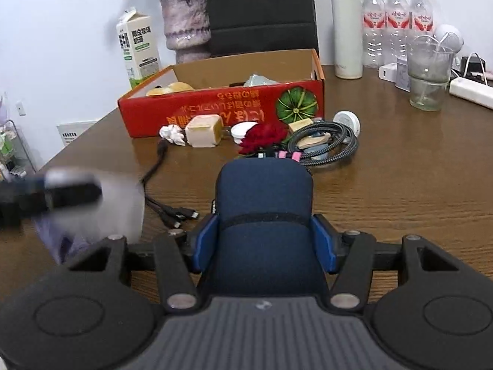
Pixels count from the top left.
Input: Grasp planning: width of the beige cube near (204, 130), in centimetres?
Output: ~5.1 cm
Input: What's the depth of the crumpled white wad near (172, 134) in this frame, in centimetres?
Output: ~38.7 cm
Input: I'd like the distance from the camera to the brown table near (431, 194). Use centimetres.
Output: ~24.5 cm
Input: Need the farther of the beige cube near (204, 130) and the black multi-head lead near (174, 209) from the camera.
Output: the beige cube
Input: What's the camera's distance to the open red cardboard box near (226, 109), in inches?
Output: ~15.3 in
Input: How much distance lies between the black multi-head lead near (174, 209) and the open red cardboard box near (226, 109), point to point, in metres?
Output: ~0.177 m
